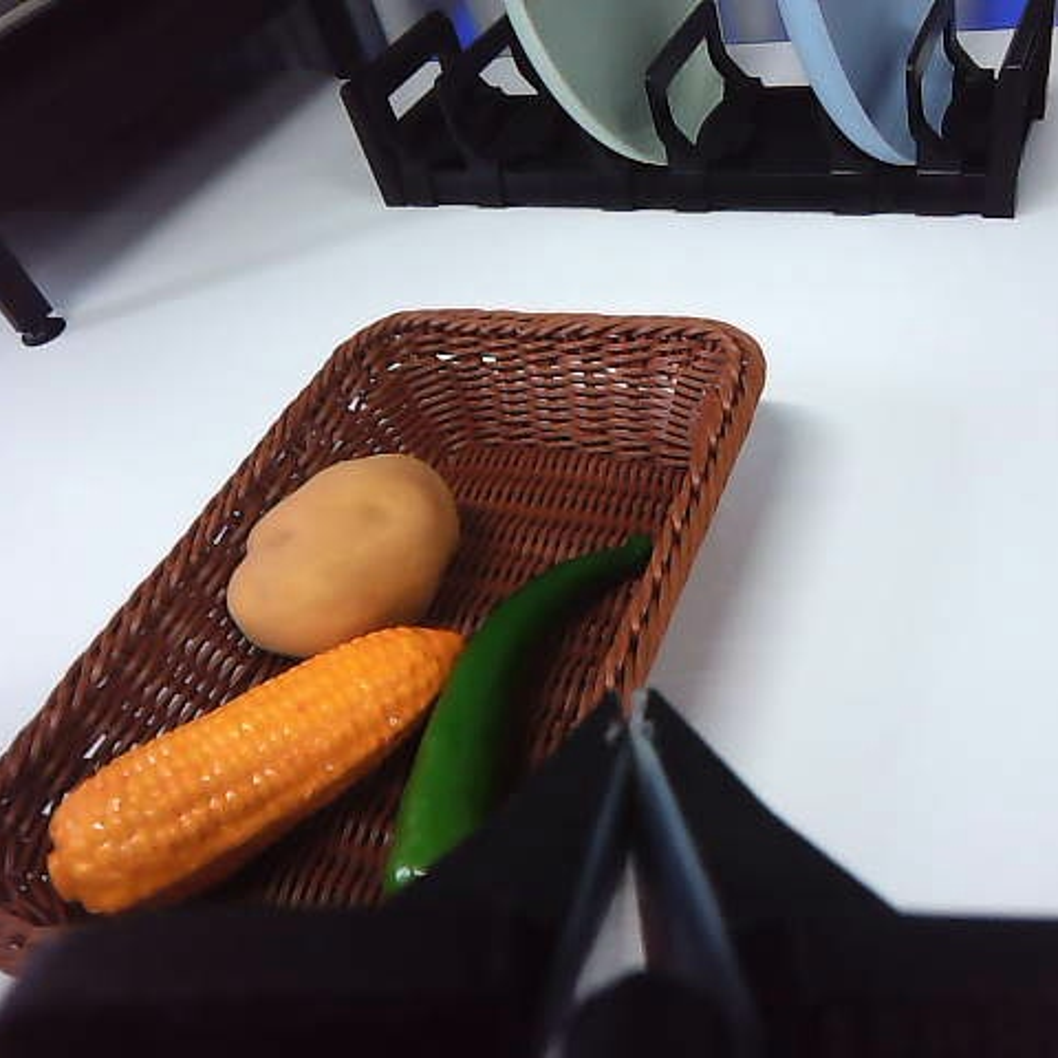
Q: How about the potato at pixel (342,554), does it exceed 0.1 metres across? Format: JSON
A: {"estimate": false}
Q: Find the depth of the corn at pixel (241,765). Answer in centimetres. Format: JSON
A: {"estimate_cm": 30.7}
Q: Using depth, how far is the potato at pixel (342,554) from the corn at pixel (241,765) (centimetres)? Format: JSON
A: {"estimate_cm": 7.9}
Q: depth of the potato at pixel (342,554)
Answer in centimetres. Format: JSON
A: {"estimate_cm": 34.9}
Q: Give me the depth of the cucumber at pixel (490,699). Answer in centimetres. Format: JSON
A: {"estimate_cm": 31.7}
